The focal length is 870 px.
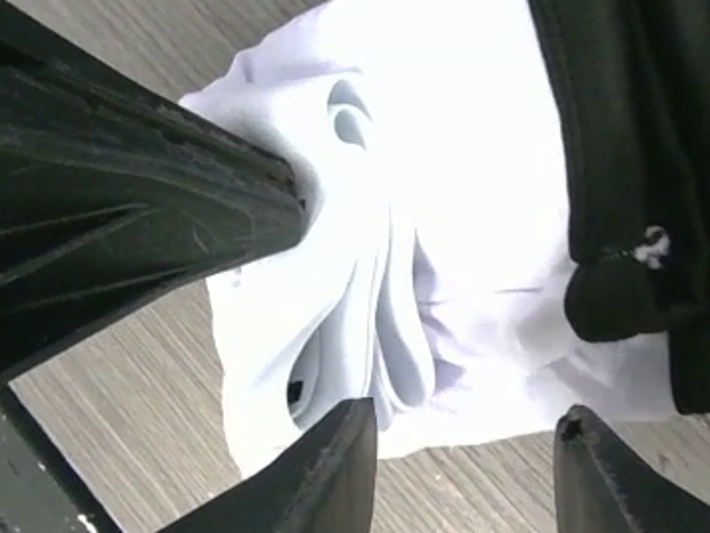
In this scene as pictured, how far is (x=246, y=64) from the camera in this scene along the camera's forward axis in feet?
0.66

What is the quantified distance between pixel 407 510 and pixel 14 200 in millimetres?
117

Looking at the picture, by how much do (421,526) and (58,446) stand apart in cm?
14.6

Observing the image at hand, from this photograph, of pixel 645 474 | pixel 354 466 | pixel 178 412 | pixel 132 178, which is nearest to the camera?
pixel 645 474

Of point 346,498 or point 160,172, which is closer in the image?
point 346,498

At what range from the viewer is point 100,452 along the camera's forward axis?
0.29 m

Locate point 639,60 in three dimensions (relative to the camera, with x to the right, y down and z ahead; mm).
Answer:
(41, -29, 121)

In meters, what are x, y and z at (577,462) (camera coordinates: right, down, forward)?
(0.030, 0.026, 0.111)

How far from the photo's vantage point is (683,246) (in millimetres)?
121

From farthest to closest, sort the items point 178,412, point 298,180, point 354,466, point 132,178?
point 178,412 > point 298,180 > point 132,178 > point 354,466

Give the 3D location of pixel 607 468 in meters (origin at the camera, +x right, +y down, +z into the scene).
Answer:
(0.031, 0.025, 0.103)

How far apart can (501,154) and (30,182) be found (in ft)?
0.26

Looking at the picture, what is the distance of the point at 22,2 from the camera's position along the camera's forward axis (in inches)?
10.35

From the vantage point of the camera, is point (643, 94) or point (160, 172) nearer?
point (643, 94)

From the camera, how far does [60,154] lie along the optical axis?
142 millimetres

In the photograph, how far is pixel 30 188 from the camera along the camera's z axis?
0.15 metres

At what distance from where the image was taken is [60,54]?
0.508ft

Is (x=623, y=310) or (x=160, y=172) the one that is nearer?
(x=623, y=310)

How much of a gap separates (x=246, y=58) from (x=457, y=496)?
112 mm

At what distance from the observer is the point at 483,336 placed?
0.17 metres

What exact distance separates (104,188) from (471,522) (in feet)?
0.37

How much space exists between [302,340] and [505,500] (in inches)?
2.40

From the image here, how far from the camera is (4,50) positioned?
0.15 meters
